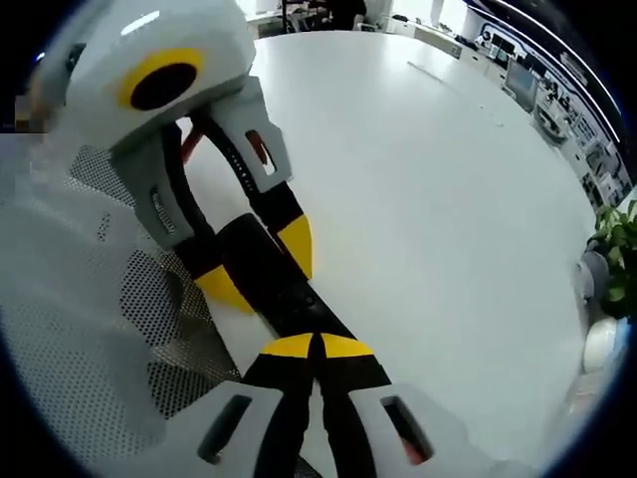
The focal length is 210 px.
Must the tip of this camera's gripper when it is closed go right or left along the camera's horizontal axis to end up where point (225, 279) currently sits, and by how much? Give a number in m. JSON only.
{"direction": "left", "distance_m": 0.066}

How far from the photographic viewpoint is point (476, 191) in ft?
0.630

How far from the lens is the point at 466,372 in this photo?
11.8 centimetres

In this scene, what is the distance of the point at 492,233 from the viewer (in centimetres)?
17.0

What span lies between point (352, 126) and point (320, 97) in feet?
0.290

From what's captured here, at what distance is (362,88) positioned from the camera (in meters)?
0.277

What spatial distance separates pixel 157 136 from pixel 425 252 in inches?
7.97

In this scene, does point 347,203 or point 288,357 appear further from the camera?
point 347,203

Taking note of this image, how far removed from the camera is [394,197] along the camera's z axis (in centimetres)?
18.5

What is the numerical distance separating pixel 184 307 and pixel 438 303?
0.674 ft

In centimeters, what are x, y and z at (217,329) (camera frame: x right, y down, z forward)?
(-7.6, 6.9, 13.8)

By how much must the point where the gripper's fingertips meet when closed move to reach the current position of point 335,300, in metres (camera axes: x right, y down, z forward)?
(0.003, -0.011, 0.021)

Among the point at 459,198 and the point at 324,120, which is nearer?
the point at 459,198

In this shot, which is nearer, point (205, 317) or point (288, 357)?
point (288, 357)

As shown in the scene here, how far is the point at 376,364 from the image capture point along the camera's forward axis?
0.237ft

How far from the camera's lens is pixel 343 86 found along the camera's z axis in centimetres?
27.8

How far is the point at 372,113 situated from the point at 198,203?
245 millimetres

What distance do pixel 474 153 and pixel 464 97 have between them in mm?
255

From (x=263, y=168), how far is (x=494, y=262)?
224 millimetres

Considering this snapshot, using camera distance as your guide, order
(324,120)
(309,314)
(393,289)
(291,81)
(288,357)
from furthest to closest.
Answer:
(291,81) > (324,120) > (393,289) > (309,314) > (288,357)

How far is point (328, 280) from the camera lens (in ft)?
0.508

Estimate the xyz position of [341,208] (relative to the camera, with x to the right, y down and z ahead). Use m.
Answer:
(0.022, -0.027, 0.179)

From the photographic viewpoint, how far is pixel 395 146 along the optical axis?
21.4 cm

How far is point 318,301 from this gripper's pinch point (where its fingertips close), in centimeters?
1.9

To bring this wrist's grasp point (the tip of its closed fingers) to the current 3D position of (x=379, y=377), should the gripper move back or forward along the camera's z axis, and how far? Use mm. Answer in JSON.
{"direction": "back", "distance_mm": 64}

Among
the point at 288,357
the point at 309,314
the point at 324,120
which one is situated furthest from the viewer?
the point at 324,120

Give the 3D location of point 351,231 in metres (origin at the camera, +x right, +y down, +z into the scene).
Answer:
(0.029, -0.006, 0.171)
